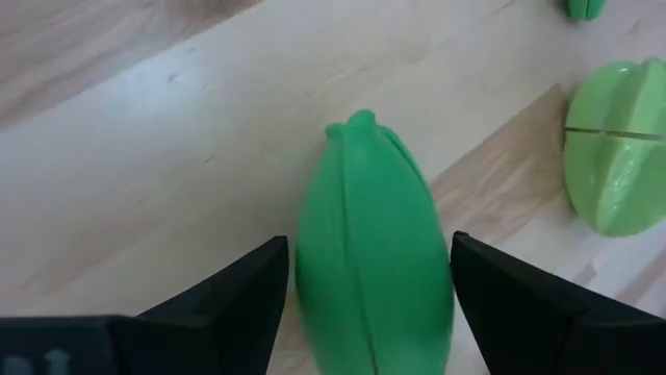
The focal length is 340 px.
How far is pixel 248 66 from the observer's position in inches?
4.40

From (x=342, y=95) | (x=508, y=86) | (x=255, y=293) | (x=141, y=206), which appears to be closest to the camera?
(x=255, y=293)

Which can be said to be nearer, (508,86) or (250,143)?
(250,143)

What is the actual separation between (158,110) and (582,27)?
0.632ft

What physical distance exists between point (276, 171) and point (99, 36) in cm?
6.5

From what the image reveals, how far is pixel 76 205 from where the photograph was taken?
98 millimetres

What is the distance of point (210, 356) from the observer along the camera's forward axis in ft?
0.186

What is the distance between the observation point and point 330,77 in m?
0.122

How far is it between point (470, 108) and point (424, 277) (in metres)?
0.081

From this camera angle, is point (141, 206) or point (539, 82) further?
point (539, 82)

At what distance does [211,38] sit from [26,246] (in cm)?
8.1

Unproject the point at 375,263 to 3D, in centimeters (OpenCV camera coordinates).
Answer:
(1.1, 2.0, 9.4)

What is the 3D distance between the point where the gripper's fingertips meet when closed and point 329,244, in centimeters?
1.9

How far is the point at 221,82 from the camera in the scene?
109 millimetres

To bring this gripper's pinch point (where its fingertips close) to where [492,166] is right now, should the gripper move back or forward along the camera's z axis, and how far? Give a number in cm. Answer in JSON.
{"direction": "forward", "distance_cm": 3.9}

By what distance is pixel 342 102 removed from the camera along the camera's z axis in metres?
0.124

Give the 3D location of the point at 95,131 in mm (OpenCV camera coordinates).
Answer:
(-71, -17, 98)

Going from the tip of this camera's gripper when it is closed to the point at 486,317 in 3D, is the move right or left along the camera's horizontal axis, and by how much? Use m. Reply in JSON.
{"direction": "right", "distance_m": 0.027}

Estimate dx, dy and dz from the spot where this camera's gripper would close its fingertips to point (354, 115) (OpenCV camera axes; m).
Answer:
(-0.004, -0.045, 0.007)

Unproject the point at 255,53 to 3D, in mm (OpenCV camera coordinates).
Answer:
(-27, -46, 112)

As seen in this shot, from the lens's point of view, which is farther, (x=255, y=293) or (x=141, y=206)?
(x=141, y=206)

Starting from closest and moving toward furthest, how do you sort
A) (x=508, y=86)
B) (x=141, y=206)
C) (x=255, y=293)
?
(x=255, y=293), (x=141, y=206), (x=508, y=86)

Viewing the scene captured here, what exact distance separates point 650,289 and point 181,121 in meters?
0.257

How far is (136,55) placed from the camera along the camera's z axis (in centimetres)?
10.1

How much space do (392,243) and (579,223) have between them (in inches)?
5.11

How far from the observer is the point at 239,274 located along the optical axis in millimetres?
77

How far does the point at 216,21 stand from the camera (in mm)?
108
